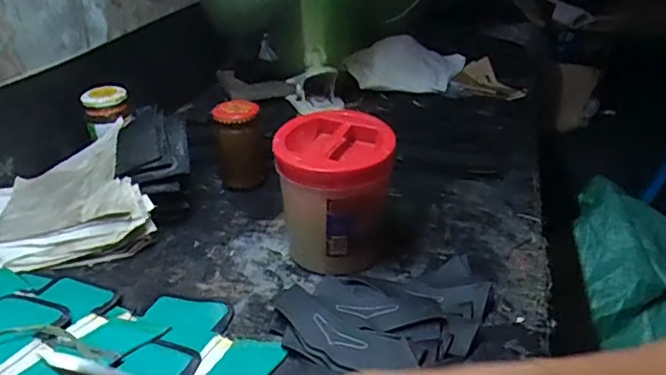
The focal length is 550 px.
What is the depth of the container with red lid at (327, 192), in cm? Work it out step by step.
Endpoints: (334, 110), (334, 275)
Physical size ~ 17.2 cm
Size in the image = 275 - 110 = 165 px
Distance from the camera = focal length * physical size / size in the image = 550 * 17.2 / 165 = 57.3 cm
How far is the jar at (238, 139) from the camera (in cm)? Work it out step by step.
Endpoints: (234, 99), (246, 190)
Physical size ~ 11.8 cm
Size in the image = sqrt((246 - 234)**2 + (190 - 99)**2) = 92 px
Distance from the camera = focal length * physical size / size in the image = 550 * 11.8 / 92 = 70.5 cm
